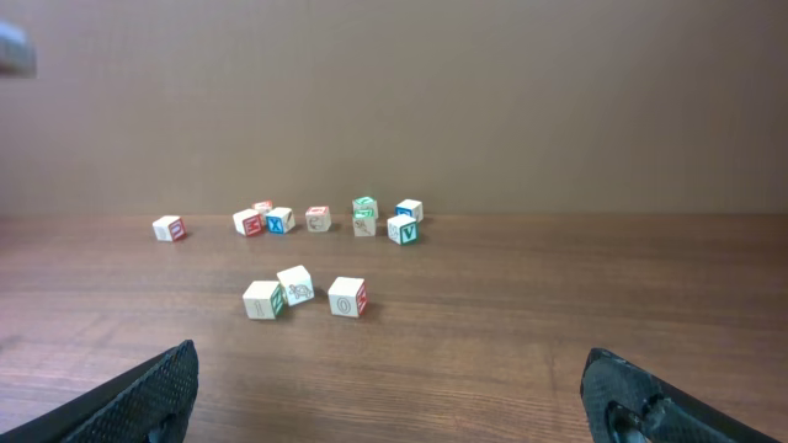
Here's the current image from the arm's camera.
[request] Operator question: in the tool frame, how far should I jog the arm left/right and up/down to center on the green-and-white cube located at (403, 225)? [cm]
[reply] Shift 1.4 centimeters right and 16.0 centimeters down.
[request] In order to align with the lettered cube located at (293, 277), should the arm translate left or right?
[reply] The lettered cube located at (293, 277)? left.
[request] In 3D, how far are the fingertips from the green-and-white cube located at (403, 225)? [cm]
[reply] About 44.7 centimeters.
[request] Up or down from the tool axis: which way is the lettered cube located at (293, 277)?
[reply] It's down in the gripper's frame.
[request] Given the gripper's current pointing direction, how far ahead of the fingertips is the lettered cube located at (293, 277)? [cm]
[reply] Roughly 30.2 centimeters ahead of the tips.
